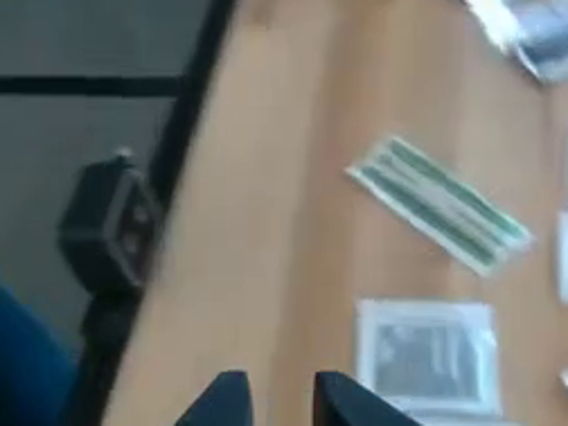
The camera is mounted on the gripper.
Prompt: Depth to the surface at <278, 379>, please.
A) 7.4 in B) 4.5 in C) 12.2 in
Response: C) 12.2 in

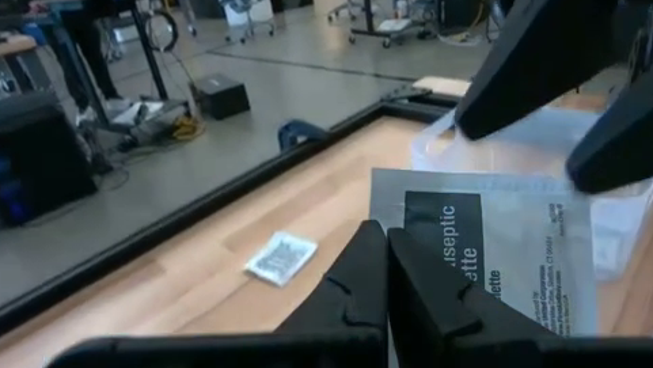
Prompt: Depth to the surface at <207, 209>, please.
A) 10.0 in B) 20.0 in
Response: B) 20.0 in

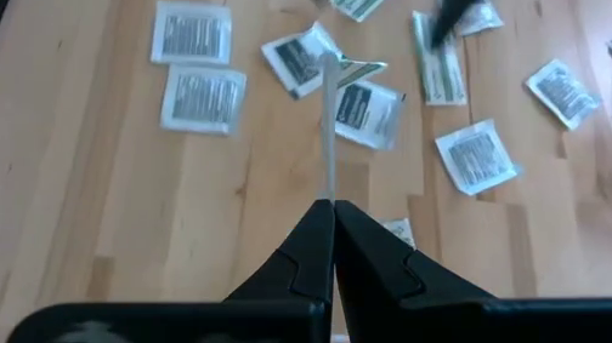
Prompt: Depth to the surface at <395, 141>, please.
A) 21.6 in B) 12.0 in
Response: B) 12.0 in

